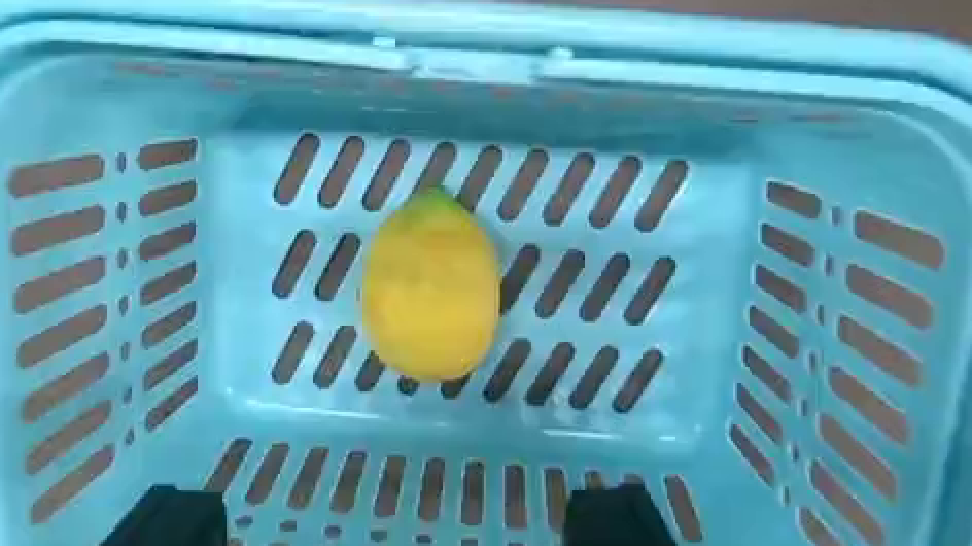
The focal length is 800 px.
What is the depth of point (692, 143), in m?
0.368
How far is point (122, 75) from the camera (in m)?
0.243
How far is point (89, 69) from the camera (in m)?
0.231
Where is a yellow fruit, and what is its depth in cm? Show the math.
Pixel: (431, 285)
Edges: (430, 188), (430, 382)
Size in pixels = 382 - 188 = 194 px
Real size: about 8.6 cm
Depth = focal length * real size / size in pixels = 800 * 8.6 / 194 = 35.5 cm
